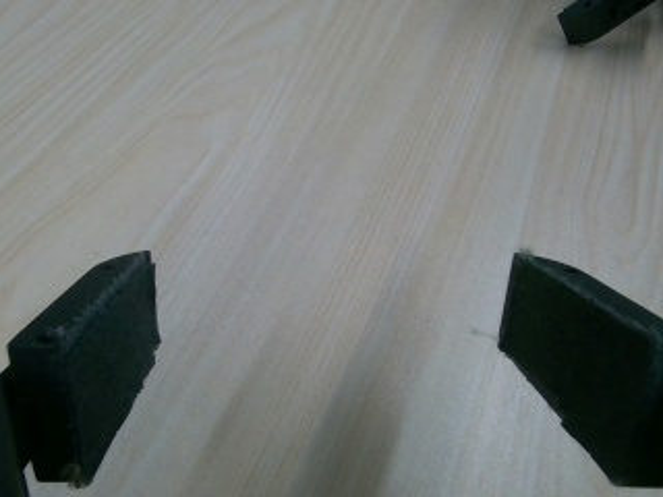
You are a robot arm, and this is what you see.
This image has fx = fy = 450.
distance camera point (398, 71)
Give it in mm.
Point (398, 71) sits about 217mm away.
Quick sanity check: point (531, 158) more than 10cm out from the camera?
yes
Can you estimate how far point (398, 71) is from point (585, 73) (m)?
Around 0.092m.
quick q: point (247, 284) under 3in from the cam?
no
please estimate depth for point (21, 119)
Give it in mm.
It's 179mm away.
